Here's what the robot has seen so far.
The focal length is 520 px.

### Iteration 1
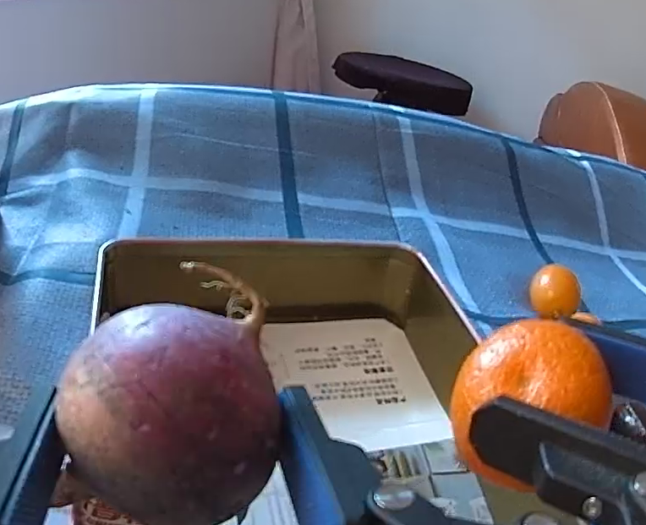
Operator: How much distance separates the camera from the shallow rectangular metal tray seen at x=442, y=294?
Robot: 9.0 in
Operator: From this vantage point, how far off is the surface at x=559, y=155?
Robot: 18.3 in
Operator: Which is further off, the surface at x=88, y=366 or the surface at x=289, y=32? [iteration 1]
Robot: The surface at x=289, y=32

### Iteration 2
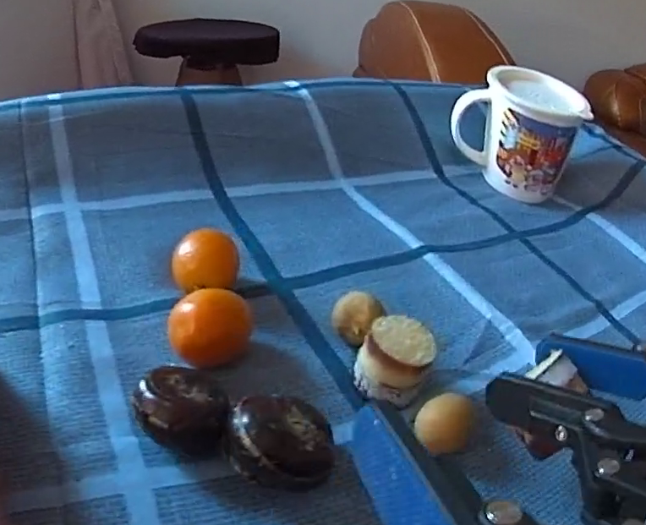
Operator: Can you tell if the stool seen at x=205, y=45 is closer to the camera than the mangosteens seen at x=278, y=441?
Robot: No
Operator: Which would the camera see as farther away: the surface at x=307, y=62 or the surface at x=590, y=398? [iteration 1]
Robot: The surface at x=307, y=62

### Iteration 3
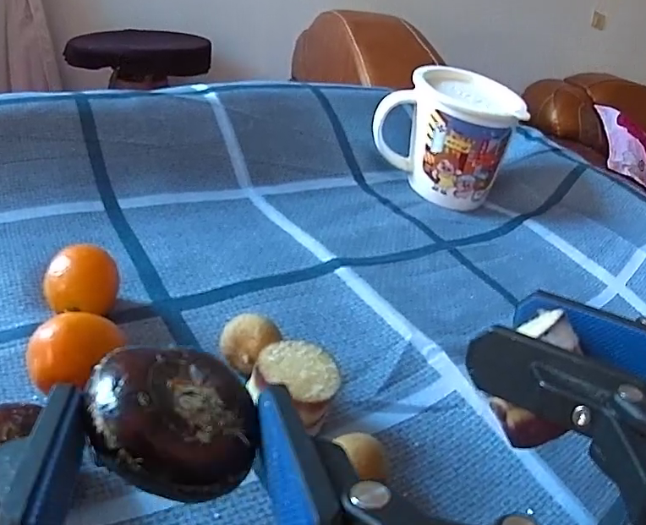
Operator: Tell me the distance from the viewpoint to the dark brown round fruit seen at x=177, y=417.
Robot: 4.1 in
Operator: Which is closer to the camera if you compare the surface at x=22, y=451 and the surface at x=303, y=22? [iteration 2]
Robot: The surface at x=22, y=451
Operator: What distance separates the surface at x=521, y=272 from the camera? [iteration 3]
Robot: 14.3 in
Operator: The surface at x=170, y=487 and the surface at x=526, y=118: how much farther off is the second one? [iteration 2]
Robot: 8.9 in
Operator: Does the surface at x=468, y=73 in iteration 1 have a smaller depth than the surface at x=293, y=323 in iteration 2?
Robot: No
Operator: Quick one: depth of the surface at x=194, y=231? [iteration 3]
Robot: 12.4 in
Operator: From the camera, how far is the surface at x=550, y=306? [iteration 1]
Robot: 12.2 in
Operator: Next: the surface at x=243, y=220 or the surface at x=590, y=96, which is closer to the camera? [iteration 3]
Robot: The surface at x=243, y=220
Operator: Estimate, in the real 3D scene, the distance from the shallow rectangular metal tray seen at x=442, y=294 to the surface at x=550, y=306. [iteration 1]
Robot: 4.9 in
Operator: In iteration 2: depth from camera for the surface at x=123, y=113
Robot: 14.2 in
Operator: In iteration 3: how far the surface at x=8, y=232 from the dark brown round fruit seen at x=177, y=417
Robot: 8.9 in
